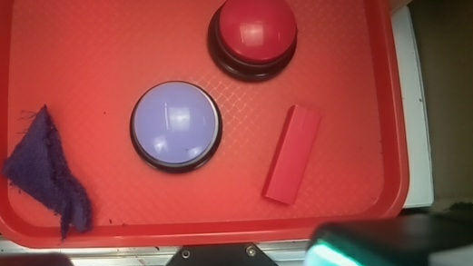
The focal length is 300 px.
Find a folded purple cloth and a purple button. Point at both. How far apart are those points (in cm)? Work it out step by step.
Folded purple cloth: pixel (47, 173), depth ≈ 26.3 cm
Purple button: pixel (175, 123), depth ≈ 25.9 cm
Difference in the image plane ≈ 12.2 cm
Depth difference = 26.3 - 25.9 = 0.4 cm
Distance = √(difference in the image plane² + depth difference²) = √(12.2² + 0.4²) = 12.2 cm
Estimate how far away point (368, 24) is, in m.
0.309
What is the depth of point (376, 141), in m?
0.299
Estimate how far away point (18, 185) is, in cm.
27.4
